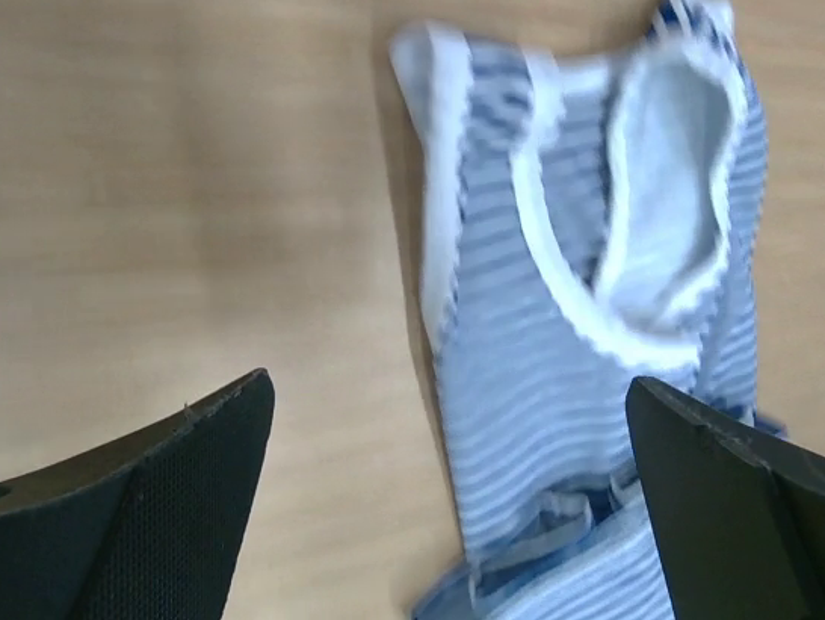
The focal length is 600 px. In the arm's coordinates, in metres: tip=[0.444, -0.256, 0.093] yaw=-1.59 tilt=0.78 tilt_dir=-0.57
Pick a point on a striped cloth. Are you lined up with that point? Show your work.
Striped cloth: at (555, 589)
Spot straight below the gripper: (355, 315)
Gap right in the picture ≈ 0.085 m
Gap up in the picture ≈ -0.135 m
Picture right, in the arm's axes = (cos(yaw), sin(yaw)) = (cos(-1.59), sin(-1.59)) = (-0.019, -1.000)
Picture up, in the arm's axes = (-sin(yaw), cos(yaw)) = (1.000, -0.019)
Move = gap right * picture right + gap up * picture up = 0.085 * (-0.019, -1.000) + (-0.135) * (1.000, -0.019) = (-0.137, -0.082) m
Goal = tip + move = (0.444, -0.256) + (-0.137, -0.082) = (0.307, -0.338) m
Distance to move = sqrt((-0.137)^2 + (-0.082)^2) = 0.160 m
Lined up (within 0.02 m)? 0.160 >= 0.02, so no
